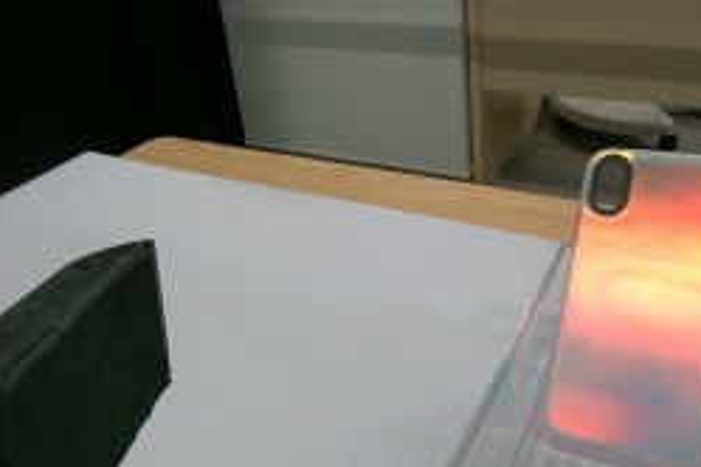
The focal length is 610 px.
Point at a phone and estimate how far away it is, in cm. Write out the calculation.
Location: (634, 378)
Edge pixels: (620, 462), (672, 154)
Size in pixels = √((672 - 620)² + (462 - 154)²) = 312 px
True size ≈ 14.8 cm
Depth = focal length × true size / size in pixels = 610 × 14.8 / 312 = 28.9 cm
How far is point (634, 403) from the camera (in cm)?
28.1
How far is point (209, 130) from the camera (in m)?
1.674
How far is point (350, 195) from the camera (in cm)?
57.4
